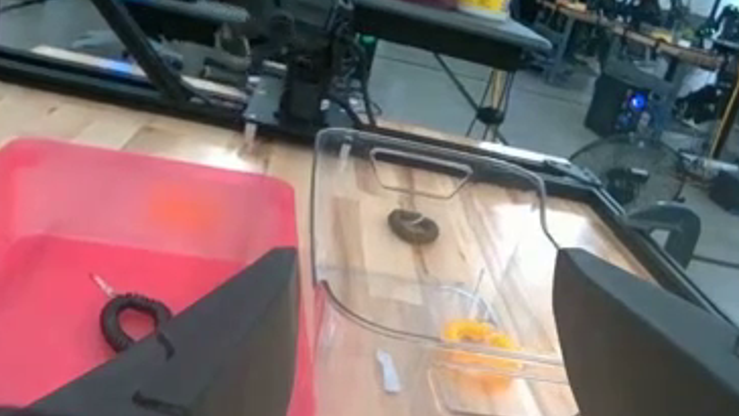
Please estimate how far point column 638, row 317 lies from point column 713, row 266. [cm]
351.8
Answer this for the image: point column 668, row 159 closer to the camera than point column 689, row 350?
no
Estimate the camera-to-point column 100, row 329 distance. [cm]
36.9
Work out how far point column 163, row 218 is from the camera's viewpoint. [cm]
46.5
